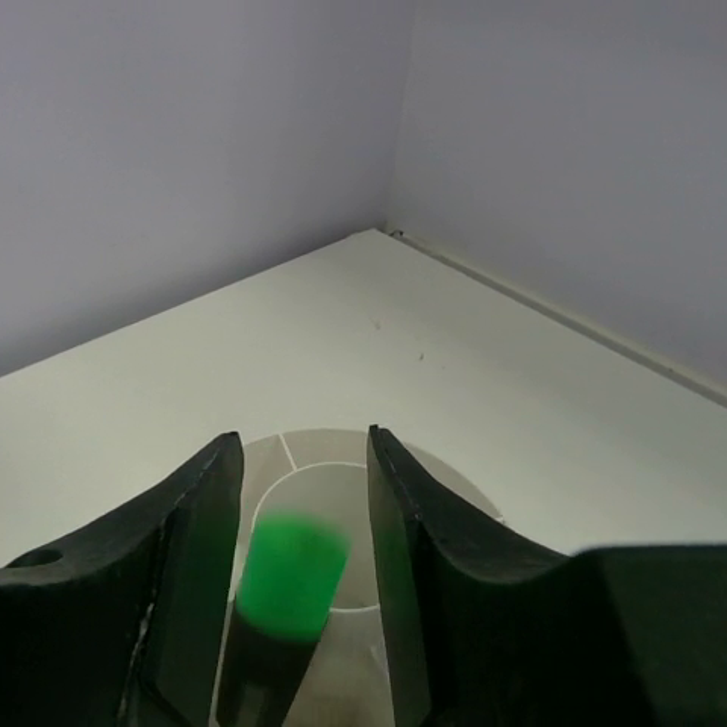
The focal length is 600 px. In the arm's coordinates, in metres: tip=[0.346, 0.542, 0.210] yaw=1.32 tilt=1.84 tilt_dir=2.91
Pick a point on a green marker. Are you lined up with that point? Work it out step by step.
Green marker: pixel (296, 556)
Where the gripper would land if it went straight down: below the image
Gap right in the image ≈ -0.001 m
Gap up in the image ≈ -0.017 m (as if seen from straight overhead; perspective puts the point's pixel above the landing spot)
Image right, in the arm's axes = (cos(yaw), sin(yaw)) = (cos(1.32), sin(1.32)) = (0.248, 0.969)
Image up, in the arm's axes = (-sin(yaw), cos(yaw)) = (-0.969, 0.248)
Move = gap right * image right + gap up * image up = -0.001 * (0.248, 0.969) + (-0.017) * (-0.969, 0.248) = (0.016, -0.005) m
Target = tip + move = (0.346, 0.542) + (0.016, -0.005) = (0.362, 0.537) m
Length of the move = sqrt(0.016^2 + (-0.005)^2) = 0.017 m
Lined up (within 0.02 m)? 0.017 < 0.02, so yes
